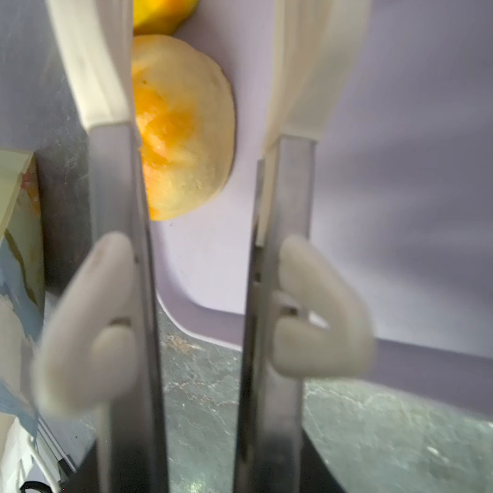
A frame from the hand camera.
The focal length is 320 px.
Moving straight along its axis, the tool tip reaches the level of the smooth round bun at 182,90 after 68 millimeters.
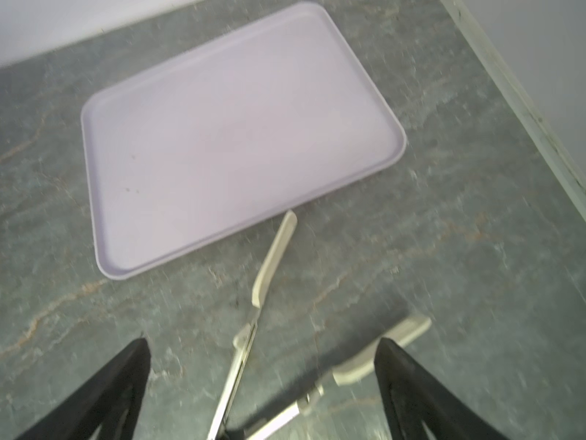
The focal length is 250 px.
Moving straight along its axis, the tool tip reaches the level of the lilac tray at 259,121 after 277 millimeters.
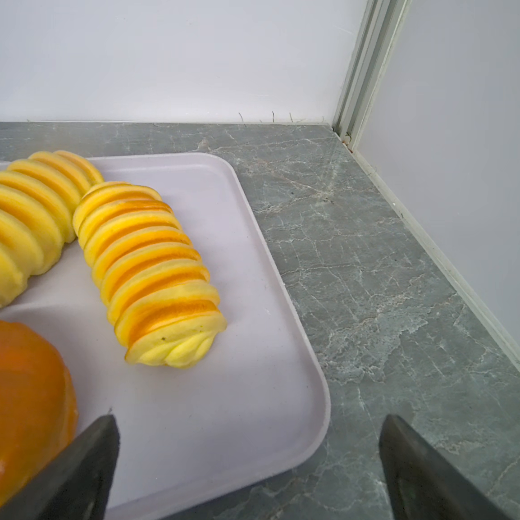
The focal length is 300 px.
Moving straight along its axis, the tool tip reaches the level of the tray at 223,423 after 49 millimeters.
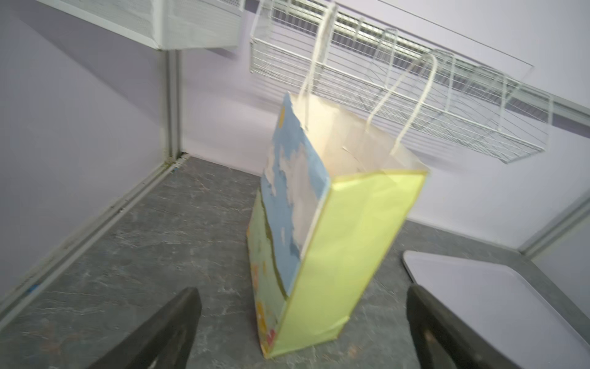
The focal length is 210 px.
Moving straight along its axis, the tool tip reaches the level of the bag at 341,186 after 57 millimeters.
